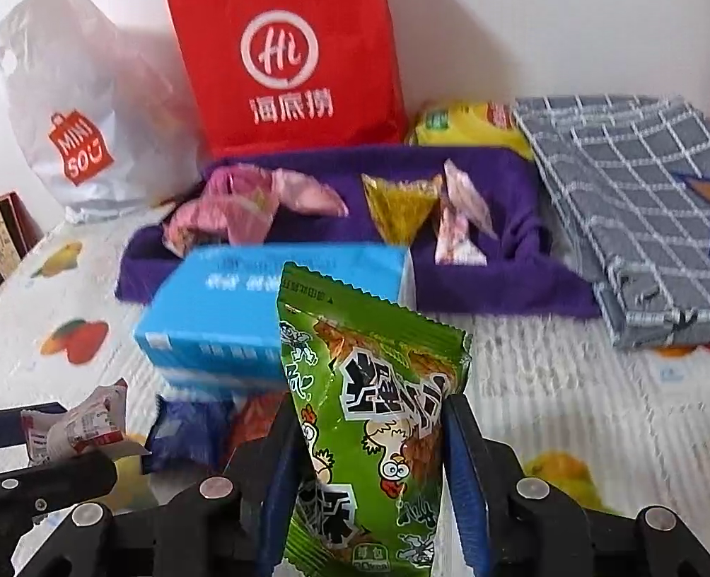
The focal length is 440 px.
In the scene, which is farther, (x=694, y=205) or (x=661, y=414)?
(x=694, y=205)

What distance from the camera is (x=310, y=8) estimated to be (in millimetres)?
358

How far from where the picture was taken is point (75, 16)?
0.346 m

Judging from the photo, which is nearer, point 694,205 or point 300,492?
point 300,492

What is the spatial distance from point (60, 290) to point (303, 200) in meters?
0.284

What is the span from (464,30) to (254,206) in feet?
1.130

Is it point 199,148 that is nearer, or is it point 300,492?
point 300,492

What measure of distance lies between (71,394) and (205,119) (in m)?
0.335

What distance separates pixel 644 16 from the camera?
14.79 inches

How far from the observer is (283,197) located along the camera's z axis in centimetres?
38.3

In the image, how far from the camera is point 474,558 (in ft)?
0.220

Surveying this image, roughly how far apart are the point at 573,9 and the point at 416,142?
0.270m

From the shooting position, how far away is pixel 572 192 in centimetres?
29.4

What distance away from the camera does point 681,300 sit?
0.215 meters

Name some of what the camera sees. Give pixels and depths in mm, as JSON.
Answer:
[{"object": "blue tissue box", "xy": [239, 309], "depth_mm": 232}, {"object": "red paper bag", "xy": [295, 47], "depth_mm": 390}, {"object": "green snack packet", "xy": [366, 436], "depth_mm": 93}, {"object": "white plastic bag", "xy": [83, 118], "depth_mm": 413}, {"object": "blue packet", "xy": [189, 429], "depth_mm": 219}, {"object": "purple cloth", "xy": [508, 266], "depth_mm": 261}]

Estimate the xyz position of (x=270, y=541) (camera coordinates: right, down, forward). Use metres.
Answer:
(-0.016, 0.046, 0.068)

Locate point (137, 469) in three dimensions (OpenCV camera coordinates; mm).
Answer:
(-128, 104, 216)

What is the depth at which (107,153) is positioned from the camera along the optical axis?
44.3 centimetres
